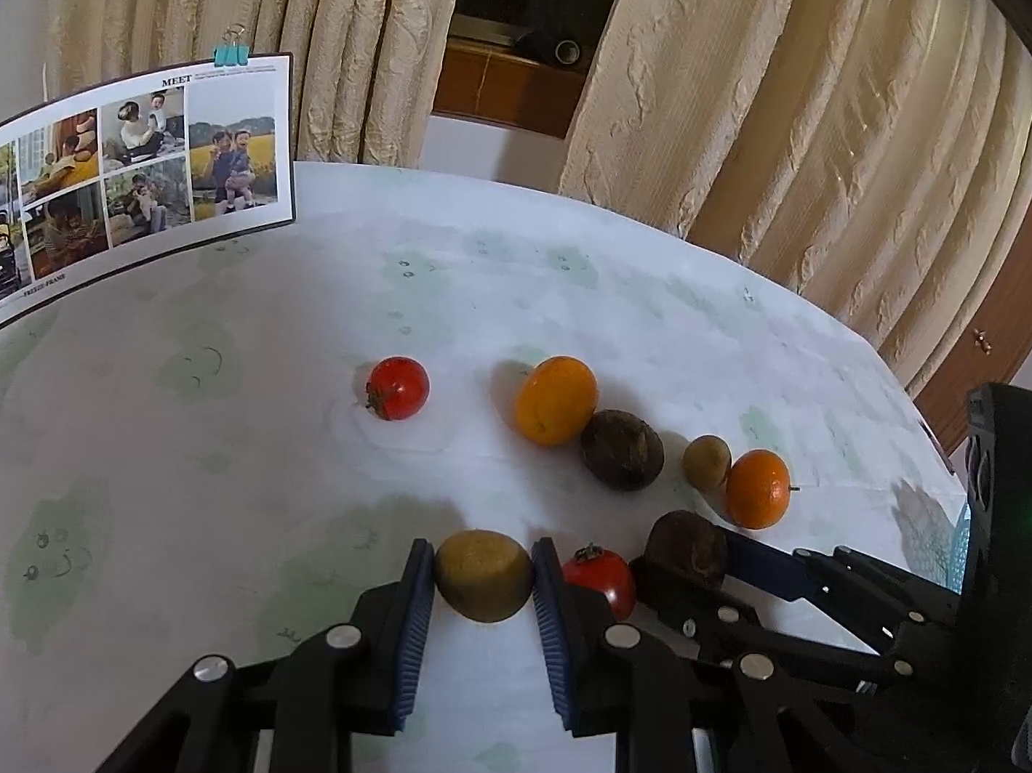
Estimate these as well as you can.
Is the dark fruit at [622, 451] narrow enough for a parallel gripper with a 0.062 m stroke? yes
What displacement of the yellow-green fruit at [481, 569], in camera-frame left/right, up/down and forward/back, would make it coincide with the dark fruit at [622, 451]? Report lengths in metres. Round it. right by 0.06 m, up by 0.03 m, forward by 0.08 m
